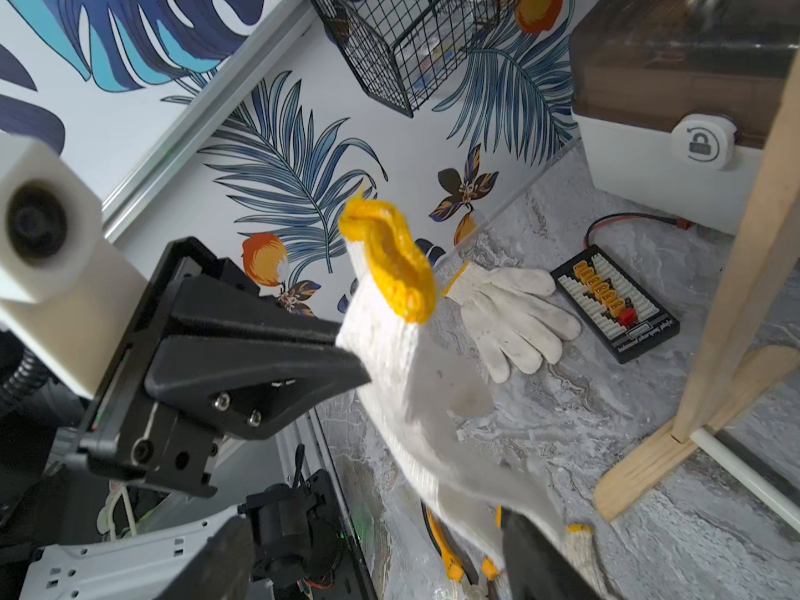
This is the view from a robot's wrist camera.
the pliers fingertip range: 36.8 cm
